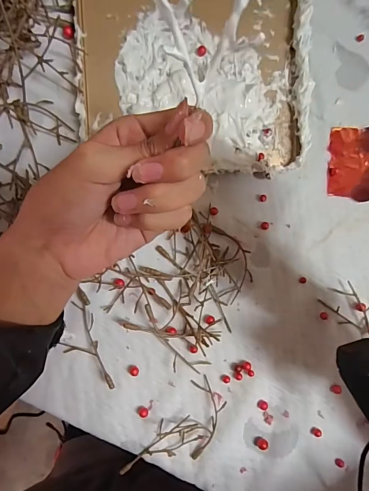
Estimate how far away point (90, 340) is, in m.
0.290
